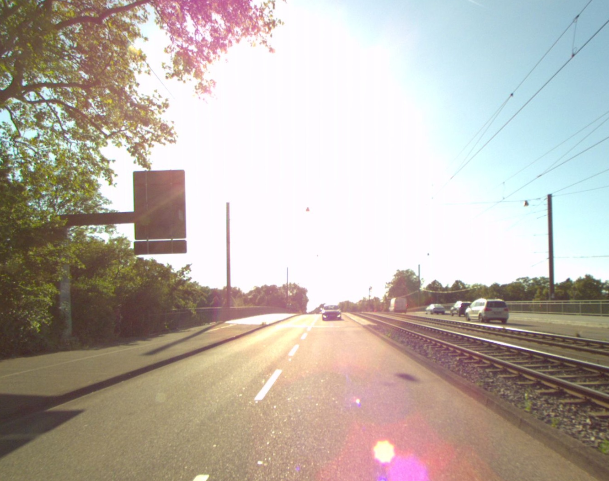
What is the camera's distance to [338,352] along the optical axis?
13187 mm

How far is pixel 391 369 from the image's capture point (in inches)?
376

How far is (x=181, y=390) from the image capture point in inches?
324

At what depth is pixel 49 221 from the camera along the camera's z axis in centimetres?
1279

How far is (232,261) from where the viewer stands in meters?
40.8

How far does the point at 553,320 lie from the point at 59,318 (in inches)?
1176

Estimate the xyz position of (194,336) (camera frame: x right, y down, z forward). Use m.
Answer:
(-5.43, 4.80, 20.40)

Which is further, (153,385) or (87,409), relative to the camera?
(153,385)

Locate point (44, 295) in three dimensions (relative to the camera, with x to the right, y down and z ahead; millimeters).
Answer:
(-7699, 1707, 12690)

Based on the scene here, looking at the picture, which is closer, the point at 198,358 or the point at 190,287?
the point at 198,358

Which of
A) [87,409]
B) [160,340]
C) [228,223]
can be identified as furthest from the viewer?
[228,223]

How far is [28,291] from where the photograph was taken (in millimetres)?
12347

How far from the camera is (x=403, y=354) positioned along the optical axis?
11.4 meters

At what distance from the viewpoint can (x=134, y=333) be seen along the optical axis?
20301 mm

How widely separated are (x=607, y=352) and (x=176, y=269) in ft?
64.8

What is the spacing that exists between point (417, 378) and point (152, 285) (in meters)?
17.0

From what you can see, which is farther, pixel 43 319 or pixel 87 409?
pixel 43 319

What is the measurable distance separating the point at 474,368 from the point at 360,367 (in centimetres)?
270

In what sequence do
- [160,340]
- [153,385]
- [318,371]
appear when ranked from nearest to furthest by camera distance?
[153,385] < [318,371] < [160,340]

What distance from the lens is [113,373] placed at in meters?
9.61

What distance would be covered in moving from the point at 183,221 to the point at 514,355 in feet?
38.7

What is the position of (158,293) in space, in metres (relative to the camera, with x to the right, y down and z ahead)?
(-7.61, 2.86, 22.12)

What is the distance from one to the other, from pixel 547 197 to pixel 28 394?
43.1m
